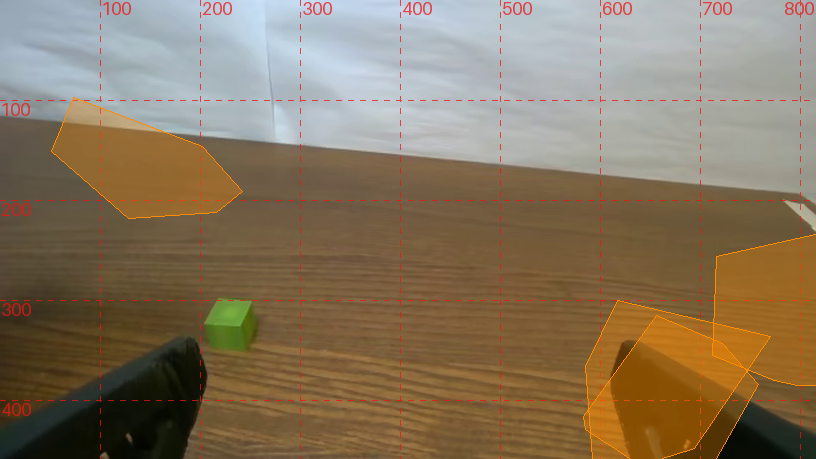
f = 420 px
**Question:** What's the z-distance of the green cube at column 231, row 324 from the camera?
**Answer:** About 30 cm.

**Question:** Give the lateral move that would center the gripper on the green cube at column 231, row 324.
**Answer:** Left 13 cm.

